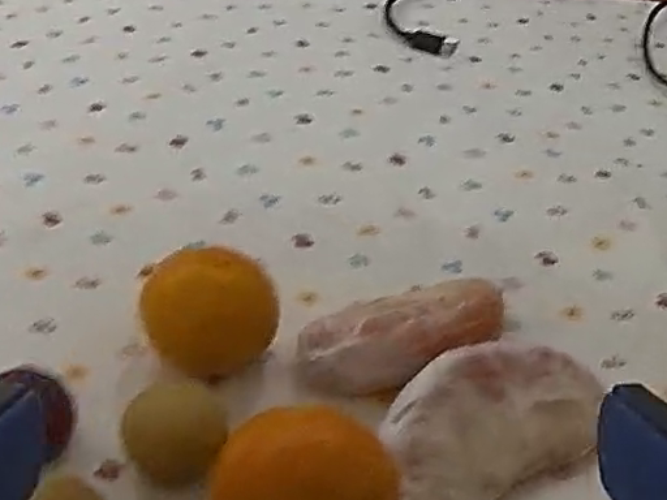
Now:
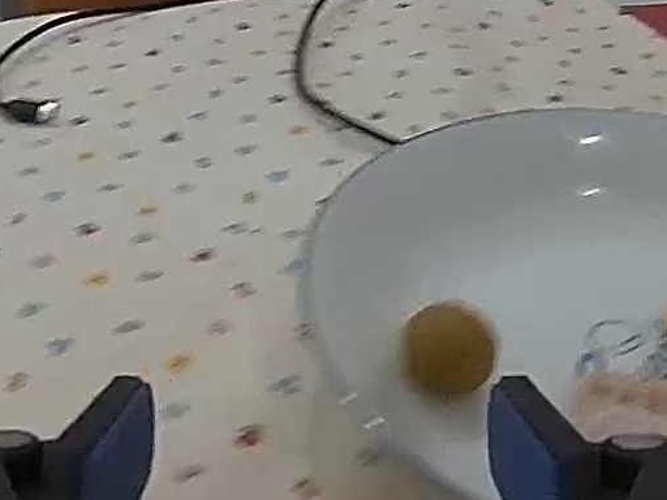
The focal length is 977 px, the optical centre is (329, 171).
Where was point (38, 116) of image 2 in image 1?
[440, 47]
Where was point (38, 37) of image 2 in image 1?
out of view
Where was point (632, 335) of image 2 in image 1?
out of view
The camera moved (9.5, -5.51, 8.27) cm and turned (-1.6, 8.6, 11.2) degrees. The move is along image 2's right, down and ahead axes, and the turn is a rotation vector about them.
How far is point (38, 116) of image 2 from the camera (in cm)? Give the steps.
In image 1: (440, 47)
Lens distortion: too large to triangulate
Estimated depth ≈ 41.6 cm
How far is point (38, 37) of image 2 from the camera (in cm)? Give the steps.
In image 1: out of view, so can't triangulate
Estimated depth ≈ 49.4 cm
